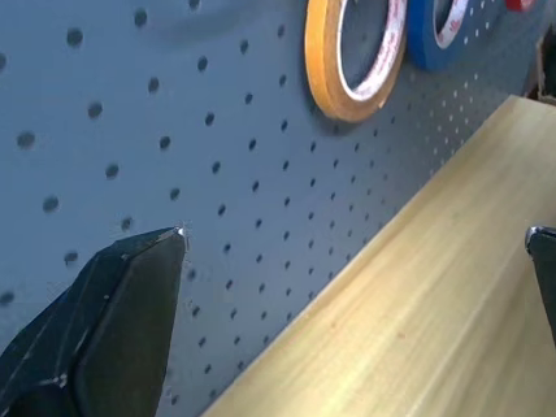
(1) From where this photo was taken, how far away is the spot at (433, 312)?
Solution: 13.8 in
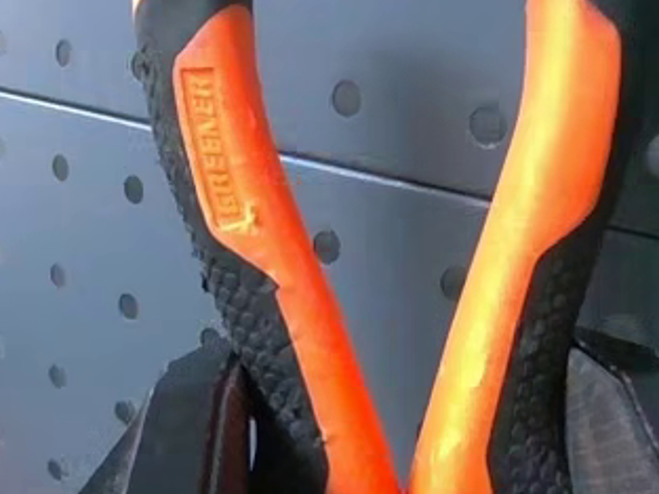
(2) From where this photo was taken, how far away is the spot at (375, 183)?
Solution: 5.1 in
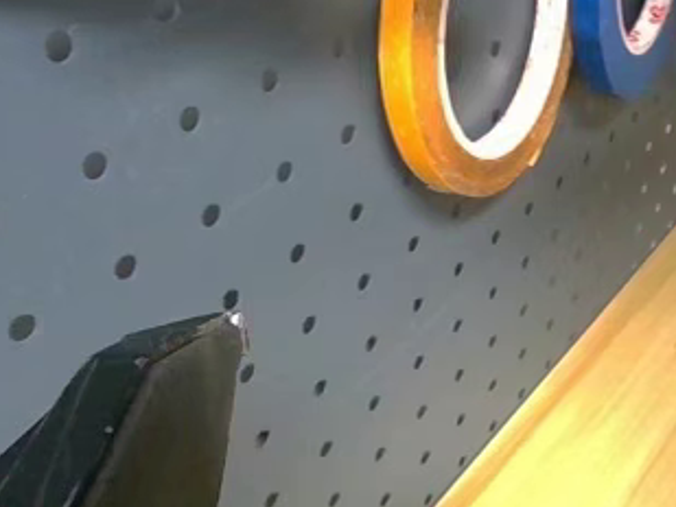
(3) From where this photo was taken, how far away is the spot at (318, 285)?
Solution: 9.2 in
